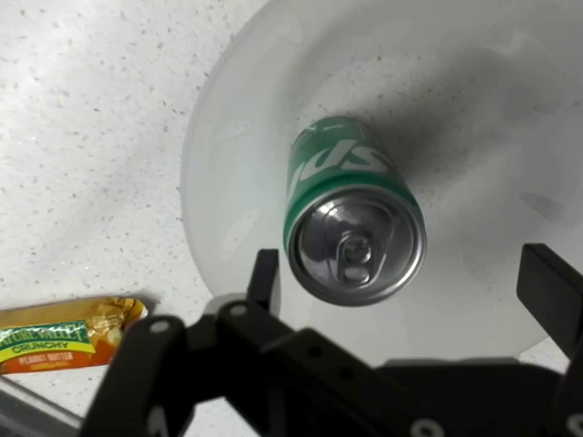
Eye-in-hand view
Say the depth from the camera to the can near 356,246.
0.16 meters
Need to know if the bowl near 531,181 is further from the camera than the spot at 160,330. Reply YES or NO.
YES
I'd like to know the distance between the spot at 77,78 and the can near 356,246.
0.18 meters
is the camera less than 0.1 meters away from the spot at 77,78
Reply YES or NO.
NO
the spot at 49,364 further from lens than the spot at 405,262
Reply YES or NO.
YES
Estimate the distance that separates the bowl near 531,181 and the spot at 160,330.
0.24 meters
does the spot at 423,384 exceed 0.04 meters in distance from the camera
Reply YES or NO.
YES
